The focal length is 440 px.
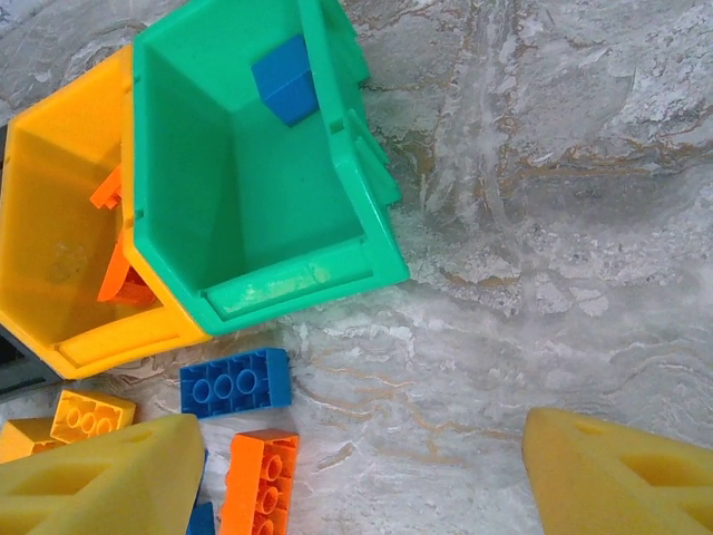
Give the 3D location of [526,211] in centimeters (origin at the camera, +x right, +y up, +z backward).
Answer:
(8.5, 2.9, -21.9)

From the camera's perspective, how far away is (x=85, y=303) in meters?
0.30

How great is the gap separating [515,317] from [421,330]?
0.154 ft

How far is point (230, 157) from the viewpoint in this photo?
0.30m

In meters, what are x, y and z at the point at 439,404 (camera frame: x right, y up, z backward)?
(0.040, -0.067, -0.215)

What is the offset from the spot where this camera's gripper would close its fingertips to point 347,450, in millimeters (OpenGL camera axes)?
(-7, -61, -135)

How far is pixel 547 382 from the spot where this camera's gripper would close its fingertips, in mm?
135

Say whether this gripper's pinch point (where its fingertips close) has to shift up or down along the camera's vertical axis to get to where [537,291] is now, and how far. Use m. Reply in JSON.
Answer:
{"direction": "up", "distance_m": 0.024}

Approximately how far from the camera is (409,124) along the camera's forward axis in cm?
25.9

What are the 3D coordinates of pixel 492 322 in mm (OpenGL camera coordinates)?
(66, -27, -213)

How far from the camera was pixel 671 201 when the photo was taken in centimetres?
19.3

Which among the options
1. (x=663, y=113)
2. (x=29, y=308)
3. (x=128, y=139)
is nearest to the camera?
(x=663, y=113)

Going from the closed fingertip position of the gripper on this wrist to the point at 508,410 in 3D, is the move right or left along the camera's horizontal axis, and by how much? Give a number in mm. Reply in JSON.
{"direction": "right", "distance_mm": 69}

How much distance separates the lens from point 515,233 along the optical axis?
0.22m

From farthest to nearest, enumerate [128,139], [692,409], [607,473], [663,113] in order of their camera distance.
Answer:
1. [128,139]
2. [663,113]
3. [692,409]
4. [607,473]

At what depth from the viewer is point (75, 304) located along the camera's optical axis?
0.29 metres

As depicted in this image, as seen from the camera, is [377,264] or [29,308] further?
[29,308]

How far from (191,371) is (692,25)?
0.32 m

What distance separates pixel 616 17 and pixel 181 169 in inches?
9.72

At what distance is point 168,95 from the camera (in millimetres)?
259

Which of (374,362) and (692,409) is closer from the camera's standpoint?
(692,409)

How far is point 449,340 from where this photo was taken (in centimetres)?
22.0

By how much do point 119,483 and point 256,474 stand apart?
0.16 metres

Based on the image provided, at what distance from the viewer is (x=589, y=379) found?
0.19 metres

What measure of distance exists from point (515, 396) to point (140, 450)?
0.17 meters

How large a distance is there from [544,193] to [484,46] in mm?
99
